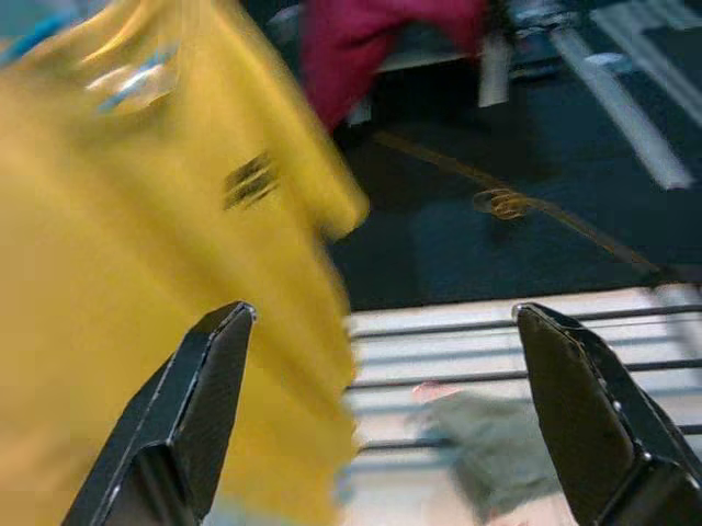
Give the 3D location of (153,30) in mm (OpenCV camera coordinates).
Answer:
(-147, -168, 319)

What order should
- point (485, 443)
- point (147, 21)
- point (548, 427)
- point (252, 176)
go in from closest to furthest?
point (548, 427) < point (147, 21) < point (252, 176) < point (485, 443)

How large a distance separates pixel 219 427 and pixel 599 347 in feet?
0.243

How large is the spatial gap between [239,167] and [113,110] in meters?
0.126

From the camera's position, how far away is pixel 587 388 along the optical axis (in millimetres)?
81

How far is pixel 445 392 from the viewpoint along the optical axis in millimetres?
808

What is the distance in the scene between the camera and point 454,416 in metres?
0.762

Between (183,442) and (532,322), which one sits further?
(532,322)

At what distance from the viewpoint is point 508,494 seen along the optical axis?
0.749 m

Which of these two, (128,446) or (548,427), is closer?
(128,446)

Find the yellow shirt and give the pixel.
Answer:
(142,273)

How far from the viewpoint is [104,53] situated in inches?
11.44

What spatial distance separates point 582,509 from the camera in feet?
0.291

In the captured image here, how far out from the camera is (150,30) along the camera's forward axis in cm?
31.7

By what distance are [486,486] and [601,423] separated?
2.457 ft

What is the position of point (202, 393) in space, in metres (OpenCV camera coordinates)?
(-0.027, 0.023, 0.078)

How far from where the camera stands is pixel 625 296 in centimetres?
101.1

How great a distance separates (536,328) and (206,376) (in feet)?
0.244
